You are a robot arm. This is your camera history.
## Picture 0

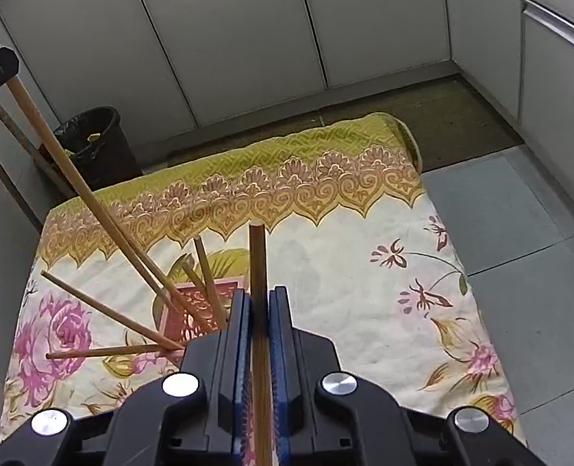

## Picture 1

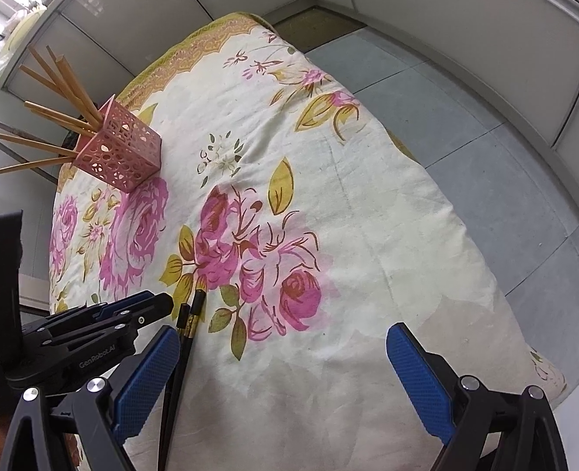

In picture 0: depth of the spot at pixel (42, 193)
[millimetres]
Approximately 991 mm.
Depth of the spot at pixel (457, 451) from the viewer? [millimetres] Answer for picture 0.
About 64 mm from the camera.
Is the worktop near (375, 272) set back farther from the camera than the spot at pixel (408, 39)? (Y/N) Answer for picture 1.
N.
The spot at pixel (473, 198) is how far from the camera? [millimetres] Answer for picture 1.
It's about 445 mm away.
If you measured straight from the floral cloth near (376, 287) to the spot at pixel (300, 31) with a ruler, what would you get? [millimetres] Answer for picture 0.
About 855 mm, straight-line.
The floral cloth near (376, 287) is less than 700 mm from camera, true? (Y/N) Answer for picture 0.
Y.
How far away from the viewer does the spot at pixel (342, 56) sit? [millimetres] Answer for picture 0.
I'd estimate 1129 mm.
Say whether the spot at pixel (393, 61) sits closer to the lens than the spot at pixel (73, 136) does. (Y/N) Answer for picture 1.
Y.
